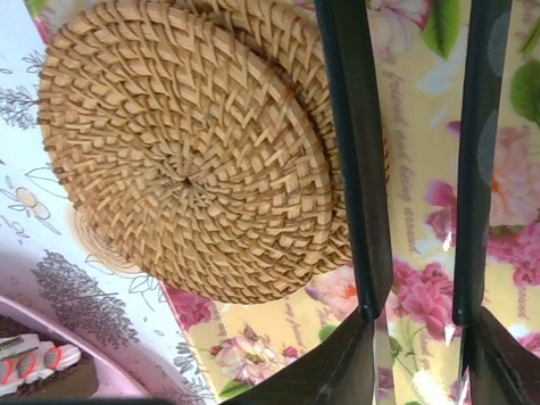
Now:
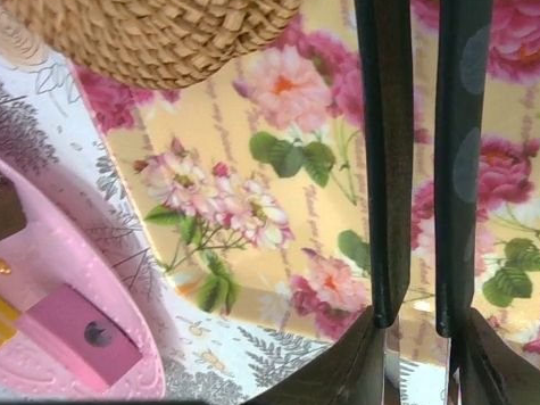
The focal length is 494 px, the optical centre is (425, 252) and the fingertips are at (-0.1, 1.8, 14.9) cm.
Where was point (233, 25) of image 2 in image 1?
[312, 260]
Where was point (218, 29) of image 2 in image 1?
[299, 263]
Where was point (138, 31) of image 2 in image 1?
[226, 263]
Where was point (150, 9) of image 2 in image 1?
[238, 249]
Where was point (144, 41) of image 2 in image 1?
[231, 270]
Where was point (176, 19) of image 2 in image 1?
[261, 256]
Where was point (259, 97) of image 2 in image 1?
[330, 300]
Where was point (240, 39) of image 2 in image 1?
[317, 265]
